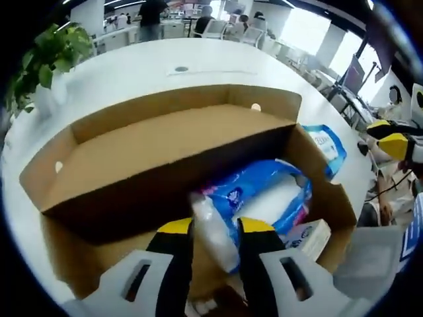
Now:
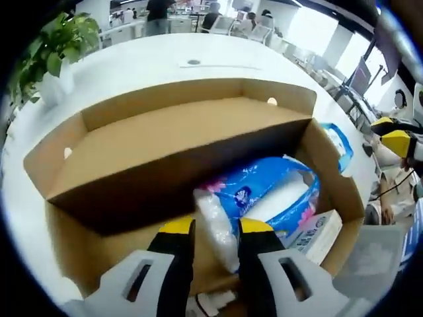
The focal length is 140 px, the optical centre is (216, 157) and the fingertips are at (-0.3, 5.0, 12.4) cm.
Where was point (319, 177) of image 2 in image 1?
[311, 181]
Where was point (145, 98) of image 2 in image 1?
[132, 109]
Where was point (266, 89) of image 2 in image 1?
[251, 95]
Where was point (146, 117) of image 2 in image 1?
[134, 128]
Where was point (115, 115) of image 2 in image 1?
[105, 127]
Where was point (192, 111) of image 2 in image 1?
[178, 121]
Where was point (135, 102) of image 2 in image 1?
[124, 113]
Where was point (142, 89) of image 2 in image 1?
[130, 100]
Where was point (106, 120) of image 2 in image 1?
[96, 132]
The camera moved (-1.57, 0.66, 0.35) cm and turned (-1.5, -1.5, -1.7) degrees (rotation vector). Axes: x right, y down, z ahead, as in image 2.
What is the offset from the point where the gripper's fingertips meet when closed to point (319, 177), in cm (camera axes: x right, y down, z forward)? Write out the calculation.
In image 1: (311, 181)
Lens distortion: too large to triangulate
Depth by eye ≈ 15.0 cm
Right of the camera ≈ 13.9 cm
Down from the camera ≈ 2.8 cm
From the fingertips = (right, down, depth) - fingertips = (13.9, 2.8, 15.0) - (-0.3, 5.0, 12.4) = (14.2, -2.2, 2.6) cm
Between the fingers? no
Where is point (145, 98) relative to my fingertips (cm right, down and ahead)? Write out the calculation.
In image 1: (132, 109)
Lens distortion: too large to triangulate
Depth by eye ≈ 17.7 cm
Right of the camera ≈ -10.8 cm
Down from the camera ≈ -8.9 cm
From the fingertips = (right, down, depth) - fingertips = (-10.8, -8.9, 17.7) - (-0.3, 5.0, 12.4) = (-10.5, -13.9, 5.3) cm
Between the fingers? no
